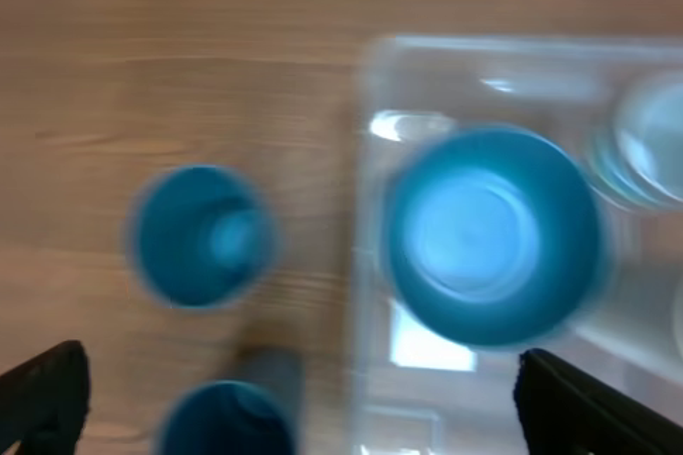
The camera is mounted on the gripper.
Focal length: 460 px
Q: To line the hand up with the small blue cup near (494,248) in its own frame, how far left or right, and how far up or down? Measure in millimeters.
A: To center the small blue cup near (494,248) on the tool axis, the gripper moves 163 mm to the right and 139 mm down.
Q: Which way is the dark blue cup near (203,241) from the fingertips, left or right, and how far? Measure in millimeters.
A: The side offset from the fingertips to the dark blue cup near (203,241) works out to 100 mm to the left.
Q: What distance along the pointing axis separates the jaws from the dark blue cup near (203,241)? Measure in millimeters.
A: The remaining forward travel before the fingers are even with the dark blue cup near (203,241) is 306 mm.
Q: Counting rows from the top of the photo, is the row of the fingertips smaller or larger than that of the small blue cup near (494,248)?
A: The row number is larger for the fingertips.
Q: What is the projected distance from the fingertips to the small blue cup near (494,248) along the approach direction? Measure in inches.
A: The gripper's remaining advance to be level with the small blue cup near (494,248) is 10.7 in.
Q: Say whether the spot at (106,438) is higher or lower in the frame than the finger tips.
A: The spot at (106,438) is lower in the frame.
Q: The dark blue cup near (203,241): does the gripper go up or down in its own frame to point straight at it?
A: In gripper coordinates, pointing straight at the dark blue cup near (203,241) requires the gripper to move down.
